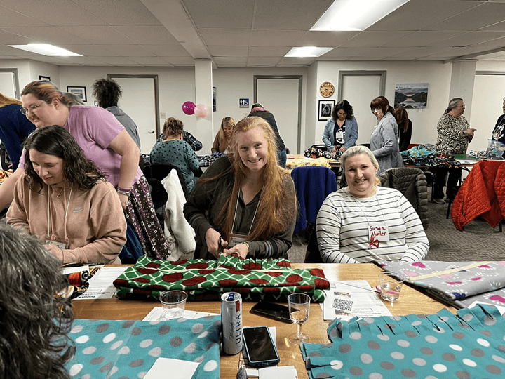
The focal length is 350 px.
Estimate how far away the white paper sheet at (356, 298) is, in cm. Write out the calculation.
Edge pixels: (323, 318), (391, 312)
Physical size ≈ 24.9 cm
Size in pixels = √((391 − 323)² + (318 − 312)²) = 68 px
Distance = focal length × physical size ÷ size in pixels = 350 × 24.9 ÷ 68 = 128.2 cm
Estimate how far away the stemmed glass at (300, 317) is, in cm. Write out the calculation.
Edge pixels: (297, 293), (303, 341)
Physical size ≈ 15.1 cm
Size in pixels = √((303 − 297)² + (341 − 293)²) = 48 px
Distance = focal length × physical size ÷ size in pixels = 350 × 15.1 ÷ 48 = 110.1 cm
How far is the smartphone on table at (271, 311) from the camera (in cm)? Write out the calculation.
Edge pixels: (250, 310), (292, 321)
Physical size ≈ 14.9 cm
Size in pixels = √((292 − 250)² + (321 − 310)²) = 43 px
Distance = focal length × physical size ÷ size in pixels = 350 × 14.9 ÷ 43 = 121.3 cm
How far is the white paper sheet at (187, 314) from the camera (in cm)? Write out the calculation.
Edge pixels: (147, 314), (220, 314)
Physical size ≈ 24.4 cm
Size in pixels = 220 − 147 = 73 px
Distance = focal length × physical size ÷ size in pixels = 350 × 24.4 ÷ 73 = 117.0 cm
